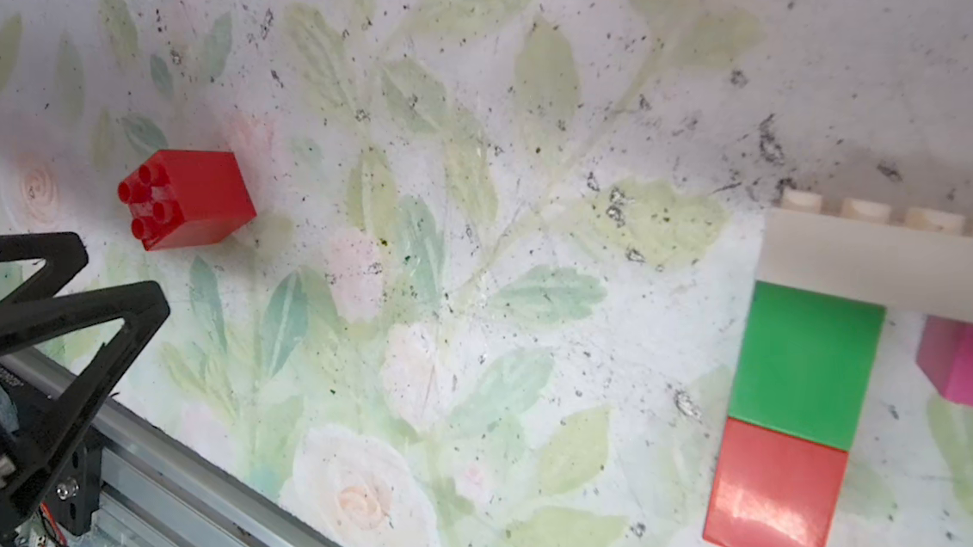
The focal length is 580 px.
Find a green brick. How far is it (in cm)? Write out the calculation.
Pixel: (814, 336)
Edges: (790, 434), (821, 295)
Apparent span = √((821 − 790)² + (434 − 295)²) = 142 px
True span ≈ 3.7 cm
Depth = focal length × true span ÷ apparent span = 580 × 3.7 ÷ 142 = 15.1 cm
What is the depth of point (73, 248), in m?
0.258
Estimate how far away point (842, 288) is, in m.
0.151
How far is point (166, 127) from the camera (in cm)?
29.6
